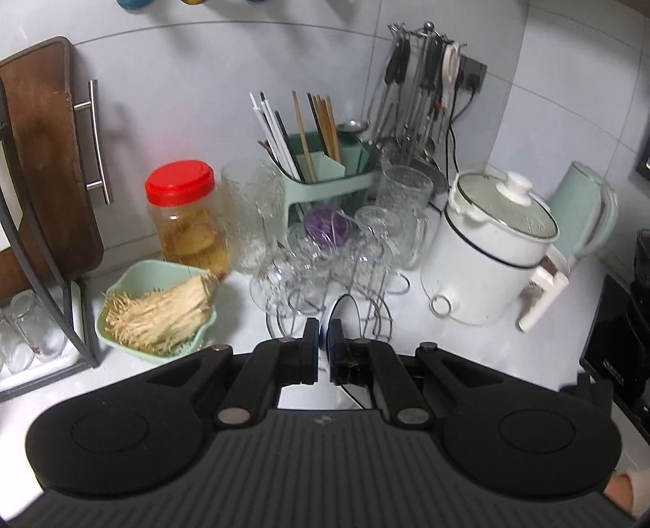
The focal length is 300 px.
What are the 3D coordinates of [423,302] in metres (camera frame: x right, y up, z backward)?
(0.152, -0.071, -0.446)

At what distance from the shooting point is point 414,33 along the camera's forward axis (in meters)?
0.380

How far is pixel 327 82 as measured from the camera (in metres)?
0.433

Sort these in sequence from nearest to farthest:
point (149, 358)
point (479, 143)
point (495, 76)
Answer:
point (149, 358) → point (495, 76) → point (479, 143)

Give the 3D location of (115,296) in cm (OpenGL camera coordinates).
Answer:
(-25.2, -4.8, -30.4)

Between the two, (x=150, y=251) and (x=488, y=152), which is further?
(x=488, y=152)

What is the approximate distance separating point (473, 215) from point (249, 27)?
372 mm

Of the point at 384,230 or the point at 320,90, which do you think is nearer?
the point at 384,230

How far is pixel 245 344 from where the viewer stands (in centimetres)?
35.6

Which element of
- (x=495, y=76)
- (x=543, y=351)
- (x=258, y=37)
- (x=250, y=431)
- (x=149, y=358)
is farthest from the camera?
(x=495, y=76)

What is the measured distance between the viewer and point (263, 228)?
0.367 meters

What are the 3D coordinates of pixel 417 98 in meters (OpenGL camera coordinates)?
(0.157, 0.266, -0.448)

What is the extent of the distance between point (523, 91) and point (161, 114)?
97.6cm

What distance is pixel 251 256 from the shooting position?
1.381 ft

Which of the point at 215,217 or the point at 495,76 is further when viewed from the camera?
the point at 495,76

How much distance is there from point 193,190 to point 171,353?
0.611ft

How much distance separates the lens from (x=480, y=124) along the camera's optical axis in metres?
0.747

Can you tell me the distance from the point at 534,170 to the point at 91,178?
1.087 m

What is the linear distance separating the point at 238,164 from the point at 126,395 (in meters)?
0.379

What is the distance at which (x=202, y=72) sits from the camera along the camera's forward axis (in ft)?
1.052

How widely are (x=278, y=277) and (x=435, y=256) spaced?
9.10 inches

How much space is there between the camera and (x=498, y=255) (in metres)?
0.330

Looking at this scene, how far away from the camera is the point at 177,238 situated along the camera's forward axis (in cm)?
34.8
